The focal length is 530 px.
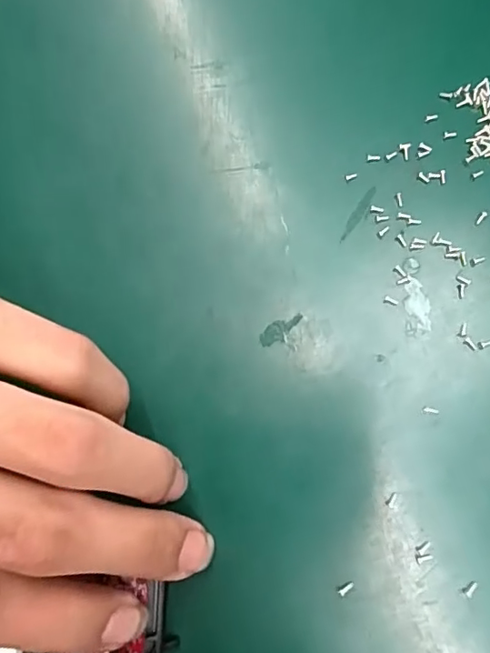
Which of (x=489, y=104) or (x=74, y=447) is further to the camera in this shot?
(x=489, y=104)

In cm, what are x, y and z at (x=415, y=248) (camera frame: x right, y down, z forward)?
(5.5, -2.5, 16.3)

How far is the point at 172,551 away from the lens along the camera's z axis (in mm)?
143

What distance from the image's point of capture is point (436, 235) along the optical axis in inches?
6.36

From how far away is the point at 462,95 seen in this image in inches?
6.58

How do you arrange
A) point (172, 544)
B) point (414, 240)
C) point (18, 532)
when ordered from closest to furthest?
point (18, 532) < point (172, 544) < point (414, 240)

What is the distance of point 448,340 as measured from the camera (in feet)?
0.52

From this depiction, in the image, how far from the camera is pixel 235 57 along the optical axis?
0.43m

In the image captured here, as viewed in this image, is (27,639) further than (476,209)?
No

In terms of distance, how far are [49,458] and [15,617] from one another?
41 millimetres

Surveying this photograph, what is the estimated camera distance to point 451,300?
160 mm

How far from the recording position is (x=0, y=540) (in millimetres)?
116

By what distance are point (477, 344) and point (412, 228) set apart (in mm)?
41

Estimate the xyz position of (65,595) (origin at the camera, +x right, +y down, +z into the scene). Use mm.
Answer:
(-42, 62, 135)

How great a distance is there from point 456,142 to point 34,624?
17.8 centimetres

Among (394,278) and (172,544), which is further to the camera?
(394,278)

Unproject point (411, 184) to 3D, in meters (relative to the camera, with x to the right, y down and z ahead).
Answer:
(0.055, -0.047, 0.167)

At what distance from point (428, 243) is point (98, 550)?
12.4 cm

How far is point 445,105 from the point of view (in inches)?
6.70

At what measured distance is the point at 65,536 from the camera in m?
0.12

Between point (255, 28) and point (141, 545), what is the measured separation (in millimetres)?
389

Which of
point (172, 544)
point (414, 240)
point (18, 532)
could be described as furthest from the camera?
point (414, 240)
